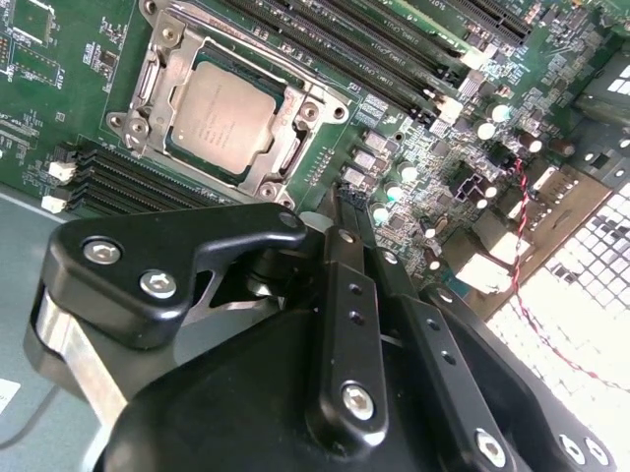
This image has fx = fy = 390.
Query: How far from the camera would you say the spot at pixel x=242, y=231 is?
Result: Roughly 100 millimeters.
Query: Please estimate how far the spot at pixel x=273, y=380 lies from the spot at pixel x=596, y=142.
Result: Roughly 193 millimeters in a straight line.
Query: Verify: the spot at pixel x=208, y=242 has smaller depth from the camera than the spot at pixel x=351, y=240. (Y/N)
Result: Y
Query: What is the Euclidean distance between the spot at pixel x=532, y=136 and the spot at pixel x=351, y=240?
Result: Somewhere around 120 millimeters.
